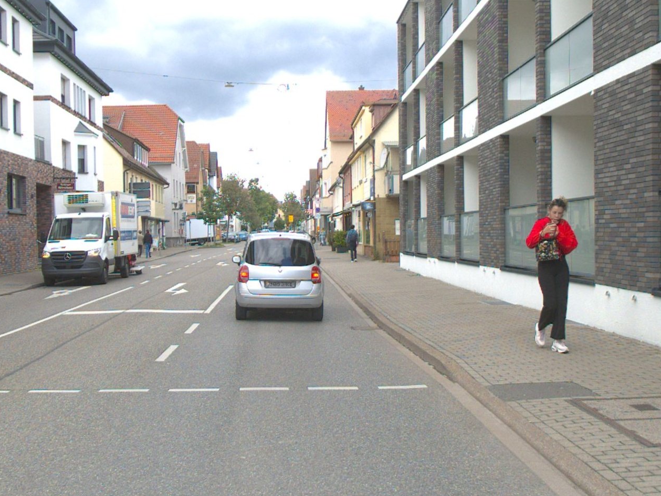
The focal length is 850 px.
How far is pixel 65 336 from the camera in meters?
12.9

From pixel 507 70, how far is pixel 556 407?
12300 mm

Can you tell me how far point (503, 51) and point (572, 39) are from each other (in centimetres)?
421

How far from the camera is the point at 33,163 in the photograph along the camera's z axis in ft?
111

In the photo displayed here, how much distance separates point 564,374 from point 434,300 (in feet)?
31.6

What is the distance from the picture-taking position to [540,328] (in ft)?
35.3

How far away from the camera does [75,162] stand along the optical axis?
41337mm

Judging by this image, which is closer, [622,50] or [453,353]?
[453,353]

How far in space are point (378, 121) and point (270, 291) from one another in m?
32.2

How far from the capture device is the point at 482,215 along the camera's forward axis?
65.3 feet

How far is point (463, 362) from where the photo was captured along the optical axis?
9.44 meters

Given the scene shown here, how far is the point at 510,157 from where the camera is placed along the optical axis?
59.3ft

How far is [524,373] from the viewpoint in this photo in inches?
346

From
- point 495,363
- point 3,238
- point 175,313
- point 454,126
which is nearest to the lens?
point 495,363

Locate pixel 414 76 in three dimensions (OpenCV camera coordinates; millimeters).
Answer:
(2954, -5778, 30137)

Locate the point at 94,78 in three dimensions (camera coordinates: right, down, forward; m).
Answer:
(-12.57, -8.59, 44.43)

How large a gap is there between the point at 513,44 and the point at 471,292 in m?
5.41

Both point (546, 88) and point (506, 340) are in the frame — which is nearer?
point (506, 340)

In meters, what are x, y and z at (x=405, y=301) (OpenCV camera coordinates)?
(1.58, 1.09, 18.06)

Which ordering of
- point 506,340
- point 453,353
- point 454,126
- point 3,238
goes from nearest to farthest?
1. point 453,353
2. point 506,340
3. point 454,126
4. point 3,238

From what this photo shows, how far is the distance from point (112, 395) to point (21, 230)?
85.3 ft

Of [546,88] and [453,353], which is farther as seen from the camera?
[546,88]

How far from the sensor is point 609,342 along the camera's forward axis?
1073cm
